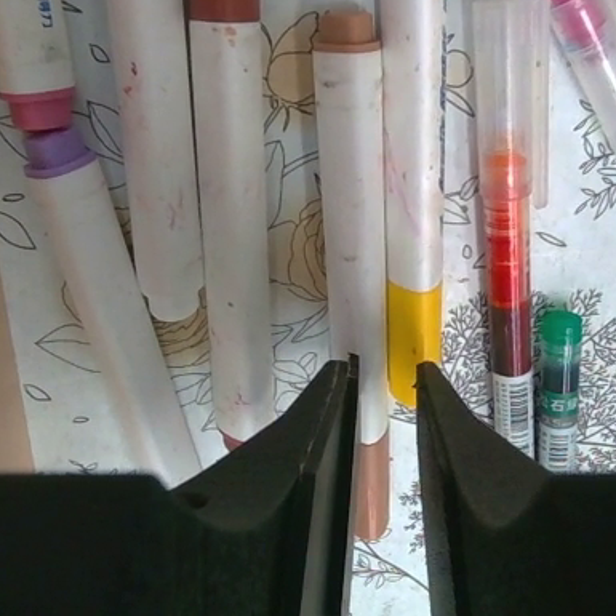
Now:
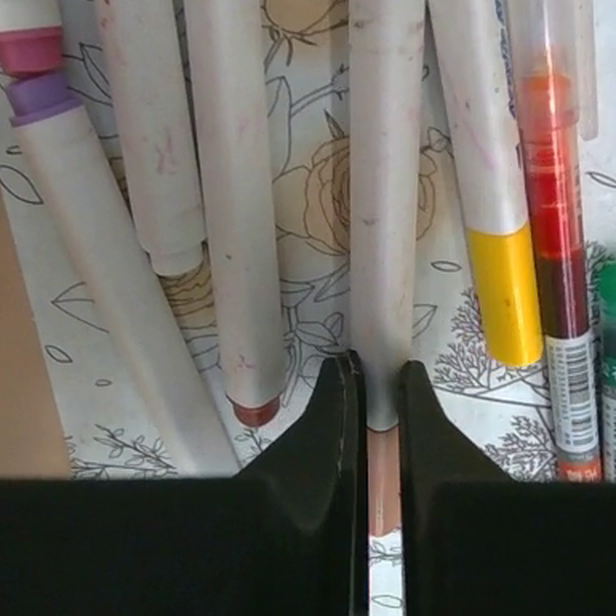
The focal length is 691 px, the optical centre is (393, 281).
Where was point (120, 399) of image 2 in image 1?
[97, 435]
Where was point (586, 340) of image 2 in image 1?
[528, 376]
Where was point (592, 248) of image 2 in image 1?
[537, 297]
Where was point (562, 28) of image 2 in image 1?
[525, 113]
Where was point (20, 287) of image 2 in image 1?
[5, 329]
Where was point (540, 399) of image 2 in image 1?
hidden
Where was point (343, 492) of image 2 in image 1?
on the gripper
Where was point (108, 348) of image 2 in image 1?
[88, 386]
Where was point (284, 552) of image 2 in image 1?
on the gripper
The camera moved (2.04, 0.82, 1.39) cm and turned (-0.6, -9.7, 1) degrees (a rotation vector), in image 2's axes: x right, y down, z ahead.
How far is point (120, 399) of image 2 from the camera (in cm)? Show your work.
In image 1: (97, 435)
Lens distortion: small
Without the rotation = (97, 435) rotated by (0.6, 9.7, -1) degrees = (230, 423)
Parallax in x = 230 - 120 = 110 px
Pixels from centre = 230 - 393 = -163 px
Depth = (focal length * move right - pixels from centre * move ahead) / parallax = (691 * 2.04 - (-163) * 1.39) / 110 = (1409.64 - (-226.57)) / 110 = 1636.21 / 110 = 14.9 cm
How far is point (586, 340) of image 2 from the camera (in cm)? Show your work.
In image 1: (528, 376)
Lens distortion: small
Without the rotation = (528, 376) rotated by (0.6, 9.7, -1) degrees = (656, 370)
Parallax in x = 656 - 586 = 70 px
Pixels from centre = 656 - 393 = 263 px
Depth = (focal length * move right - pixels from centre * move ahead) / parallax = (691 * 2.04 - 263 * 1.39) / 70 = (1409.64 - 365.57) / 70 = 1044.07 / 70 = 14.9 cm
